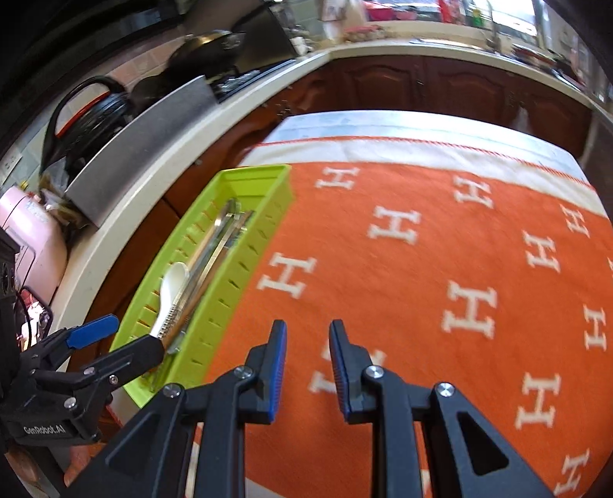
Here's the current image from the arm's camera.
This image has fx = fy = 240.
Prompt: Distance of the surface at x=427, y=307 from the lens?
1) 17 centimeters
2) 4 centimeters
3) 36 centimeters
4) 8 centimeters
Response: 1) 17 centimeters

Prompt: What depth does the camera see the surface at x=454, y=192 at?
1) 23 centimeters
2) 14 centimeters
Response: 1) 23 centimeters

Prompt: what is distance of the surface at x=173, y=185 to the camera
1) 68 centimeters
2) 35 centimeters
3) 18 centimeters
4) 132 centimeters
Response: 2) 35 centimeters

